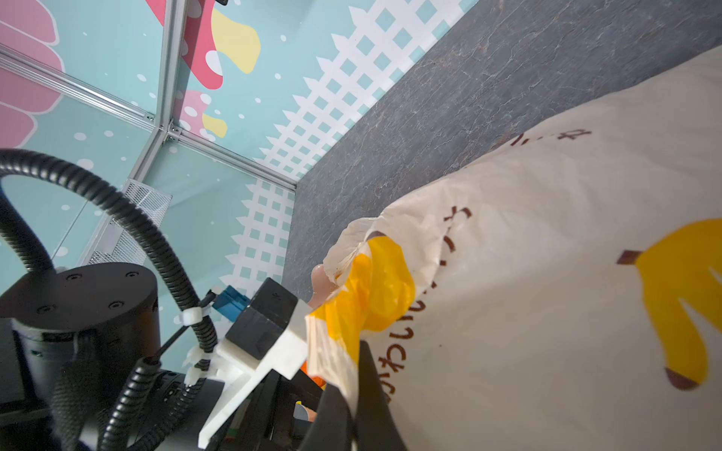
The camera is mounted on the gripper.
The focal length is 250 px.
Point (x=513, y=26) has a depth from the camera of 353mm.
Between point (x=492, y=44) and point (x=325, y=123), the object deeper in the scene is point (x=325, y=123).
The distance separating point (x=243, y=77) and point (x=513, y=26) is roughly 565mm.
Between point (x=243, y=77) and point (x=179, y=273), the greater distance from the camera belongs to point (x=243, y=77).
The distance between the lens and point (x=314, y=68) is 589mm.
The range from the camera to point (x=228, y=156) is 826mm.
The direct distance between point (x=228, y=156) and point (x=325, y=123) works out to 352mm.
Measured in 3D, the distance from point (x=179, y=273) to point (x=492, y=44) is 468mm.
